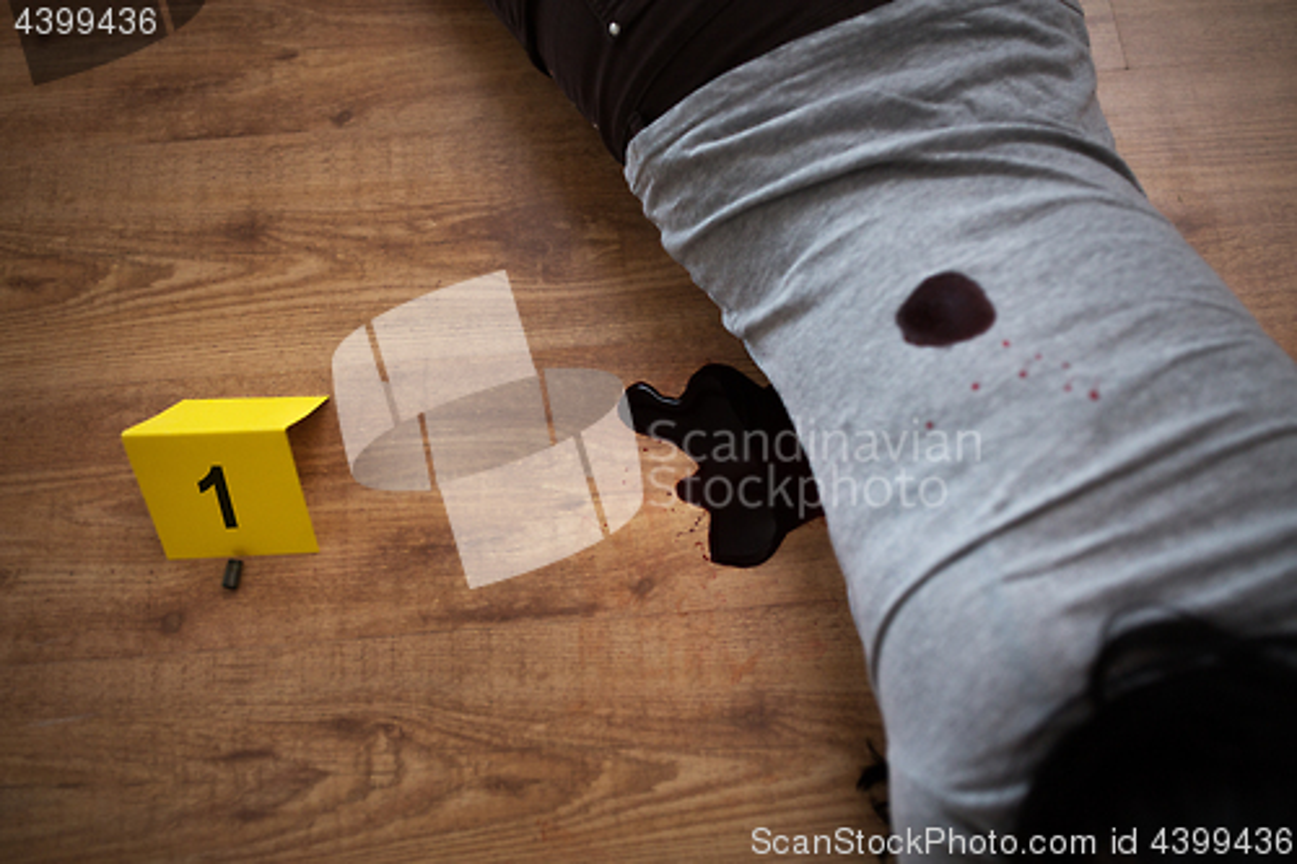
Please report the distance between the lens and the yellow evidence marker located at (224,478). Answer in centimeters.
70.7
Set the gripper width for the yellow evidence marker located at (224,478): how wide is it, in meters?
0.135
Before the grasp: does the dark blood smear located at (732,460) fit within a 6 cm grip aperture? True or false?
false
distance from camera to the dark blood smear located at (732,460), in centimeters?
72.9
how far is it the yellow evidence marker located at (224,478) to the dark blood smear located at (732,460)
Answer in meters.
0.402
